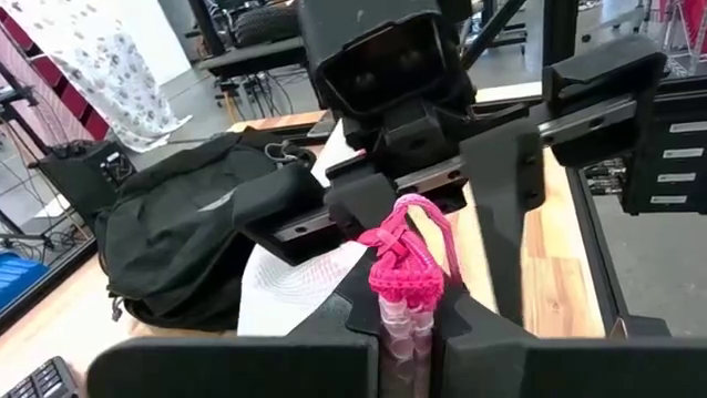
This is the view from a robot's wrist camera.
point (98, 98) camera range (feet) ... 10.9
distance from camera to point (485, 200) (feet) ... 0.4
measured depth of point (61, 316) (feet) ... 1.6
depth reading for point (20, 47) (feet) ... 9.5
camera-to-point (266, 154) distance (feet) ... 2.0
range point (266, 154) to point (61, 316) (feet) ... 1.2
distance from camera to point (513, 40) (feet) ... 11.2
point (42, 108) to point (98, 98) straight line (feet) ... 2.1
